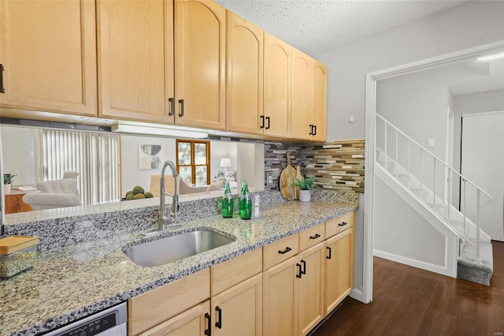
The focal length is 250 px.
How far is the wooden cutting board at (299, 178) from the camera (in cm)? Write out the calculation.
Opposite edges: (298, 165), (298, 199)
True span ≈ 34.6 cm
Span in pixels = 199 - 165 = 34 px
Distance from the camera = focal length · true span / span in pixels = 250 · 34.6 / 34 = 254.4 cm
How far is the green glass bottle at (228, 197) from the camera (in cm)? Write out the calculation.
Opposite edges: (227, 181), (227, 218)
True span ≈ 26.4 cm
Span in pixels = 218 - 181 = 37 px
Distance from the camera = focal length · true span / span in pixels = 250 · 26.4 / 37 = 178.4 cm
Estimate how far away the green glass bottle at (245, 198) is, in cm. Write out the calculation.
Opposite edges: (245, 181), (245, 220)
True span ≈ 26.8 cm
Span in pixels = 220 - 181 = 39 px
Distance from the camera = focal length · true span / span in pixels = 250 · 26.8 / 39 = 171.8 cm
